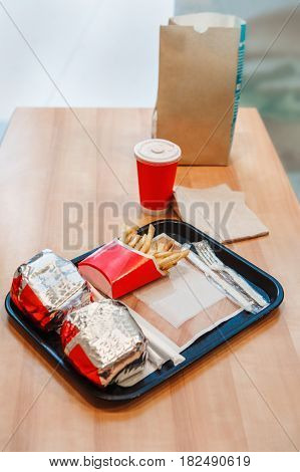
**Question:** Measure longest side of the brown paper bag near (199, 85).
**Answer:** 0.3 meters

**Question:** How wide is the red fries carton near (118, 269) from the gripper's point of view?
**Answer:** 0.1 meters

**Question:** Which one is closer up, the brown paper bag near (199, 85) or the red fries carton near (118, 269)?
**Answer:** The red fries carton

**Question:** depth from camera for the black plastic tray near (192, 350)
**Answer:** 1.3 meters

